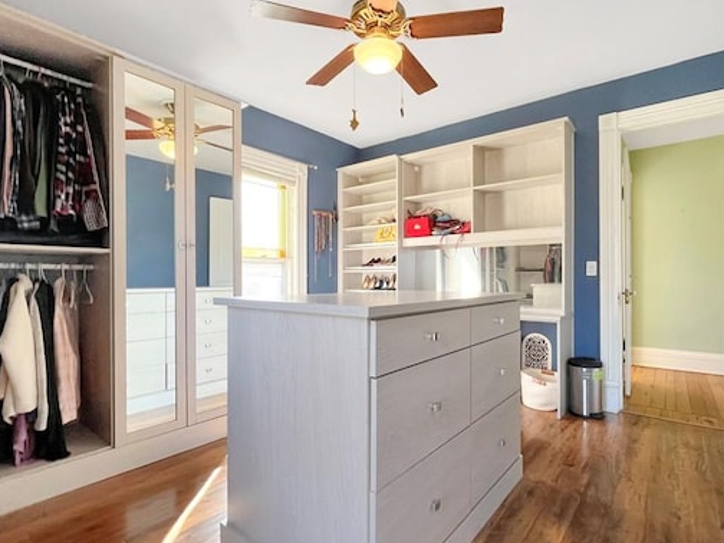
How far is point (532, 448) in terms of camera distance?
2.21 metres

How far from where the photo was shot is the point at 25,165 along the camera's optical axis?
1.94 metres

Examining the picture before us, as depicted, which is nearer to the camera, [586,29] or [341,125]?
[586,29]

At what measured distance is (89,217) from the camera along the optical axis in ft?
6.94

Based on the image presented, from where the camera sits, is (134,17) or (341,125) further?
(341,125)

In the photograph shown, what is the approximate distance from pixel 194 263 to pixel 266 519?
5.35ft

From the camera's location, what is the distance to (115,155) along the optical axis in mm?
2163

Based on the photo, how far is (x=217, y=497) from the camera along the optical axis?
5.96 ft

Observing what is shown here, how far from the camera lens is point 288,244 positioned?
4.06 metres

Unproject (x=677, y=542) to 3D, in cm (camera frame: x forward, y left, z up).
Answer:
(135, -118, -101)

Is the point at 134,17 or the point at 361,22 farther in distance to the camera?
the point at 134,17

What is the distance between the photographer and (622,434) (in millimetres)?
2384

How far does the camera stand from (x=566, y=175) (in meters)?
2.93

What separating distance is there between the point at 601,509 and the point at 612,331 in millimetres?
1606

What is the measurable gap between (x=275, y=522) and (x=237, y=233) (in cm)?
189

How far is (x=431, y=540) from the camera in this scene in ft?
3.94

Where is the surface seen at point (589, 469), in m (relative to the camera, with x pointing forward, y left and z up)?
(1.94, -1.20, -1.04)

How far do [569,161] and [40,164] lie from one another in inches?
131

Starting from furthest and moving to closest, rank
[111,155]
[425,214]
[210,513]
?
[425,214] > [111,155] > [210,513]

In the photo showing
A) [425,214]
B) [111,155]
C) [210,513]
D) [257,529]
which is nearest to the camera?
[257,529]

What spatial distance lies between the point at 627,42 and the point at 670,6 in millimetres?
336

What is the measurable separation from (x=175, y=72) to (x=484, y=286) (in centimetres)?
303

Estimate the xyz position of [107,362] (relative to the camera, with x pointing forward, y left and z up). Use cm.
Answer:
(214, 133, -49)
